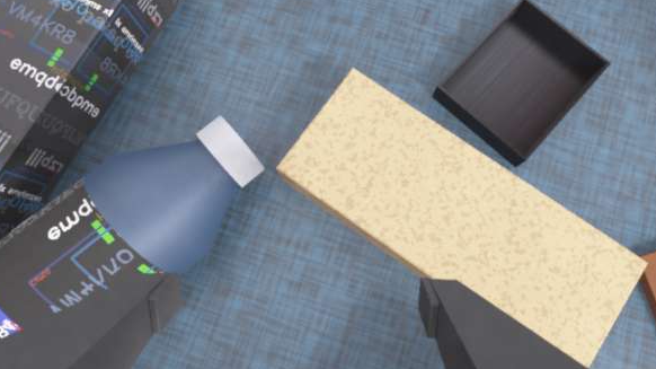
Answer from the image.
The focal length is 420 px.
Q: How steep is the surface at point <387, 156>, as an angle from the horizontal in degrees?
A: 0
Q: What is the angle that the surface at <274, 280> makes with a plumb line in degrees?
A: 90
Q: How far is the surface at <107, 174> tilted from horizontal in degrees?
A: 29
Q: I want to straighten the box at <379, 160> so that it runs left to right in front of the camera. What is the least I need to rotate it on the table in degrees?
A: 36
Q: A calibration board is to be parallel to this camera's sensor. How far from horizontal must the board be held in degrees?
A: 14
